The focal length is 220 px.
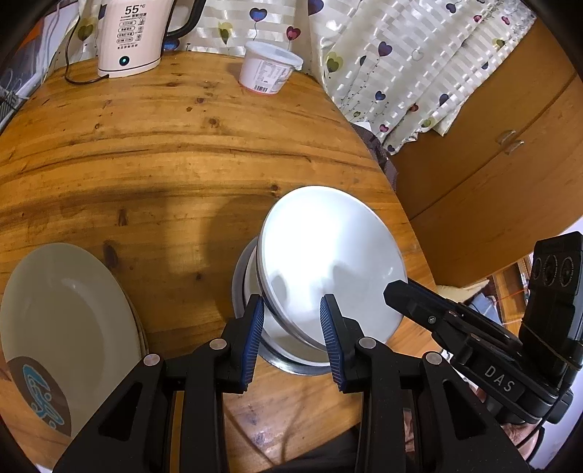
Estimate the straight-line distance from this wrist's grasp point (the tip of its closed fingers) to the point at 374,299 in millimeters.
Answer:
71

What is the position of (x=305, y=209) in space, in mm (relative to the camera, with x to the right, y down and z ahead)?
(11, -24, 154)

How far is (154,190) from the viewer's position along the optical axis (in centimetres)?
19.6

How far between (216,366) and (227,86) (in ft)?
1.452

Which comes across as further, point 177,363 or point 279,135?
point 279,135

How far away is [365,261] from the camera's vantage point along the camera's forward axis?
17.3 cm

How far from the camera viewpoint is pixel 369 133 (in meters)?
0.742

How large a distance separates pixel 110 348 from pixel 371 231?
0.704 ft

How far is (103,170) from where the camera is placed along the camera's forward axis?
17.4 cm

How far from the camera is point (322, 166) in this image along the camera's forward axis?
0.329m

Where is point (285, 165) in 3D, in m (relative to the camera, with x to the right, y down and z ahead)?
(-0.006, -0.106, 0.291)

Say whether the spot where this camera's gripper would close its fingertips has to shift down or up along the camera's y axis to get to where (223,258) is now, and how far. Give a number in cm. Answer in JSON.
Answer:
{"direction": "up", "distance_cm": 2.1}

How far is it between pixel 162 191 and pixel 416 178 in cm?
105.2

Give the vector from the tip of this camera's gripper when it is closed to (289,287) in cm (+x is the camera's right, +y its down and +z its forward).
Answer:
(0.0, -0.6, 1.6)

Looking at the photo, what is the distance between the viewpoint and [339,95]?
0.654 meters

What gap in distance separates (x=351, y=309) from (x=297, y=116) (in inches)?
14.21

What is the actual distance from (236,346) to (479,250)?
40.01 inches

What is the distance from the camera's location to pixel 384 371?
62 mm

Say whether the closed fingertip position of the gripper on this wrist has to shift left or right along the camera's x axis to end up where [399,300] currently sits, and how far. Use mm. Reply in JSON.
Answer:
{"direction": "right", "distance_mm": 73}

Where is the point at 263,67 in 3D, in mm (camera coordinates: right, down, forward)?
(-47, -317, 306)

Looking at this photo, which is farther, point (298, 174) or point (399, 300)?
point (298, 174)

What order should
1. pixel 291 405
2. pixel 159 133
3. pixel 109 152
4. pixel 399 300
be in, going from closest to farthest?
pixel 399 300, pixel 291 405, pixel 109 152, pixel 159 133

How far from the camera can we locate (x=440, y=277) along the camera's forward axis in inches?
34.16

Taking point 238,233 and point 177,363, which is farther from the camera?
point 238,233

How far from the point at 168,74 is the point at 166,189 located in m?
0.300

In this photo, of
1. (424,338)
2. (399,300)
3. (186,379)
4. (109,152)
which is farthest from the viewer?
(424,338)

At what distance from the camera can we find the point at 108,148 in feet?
0.607
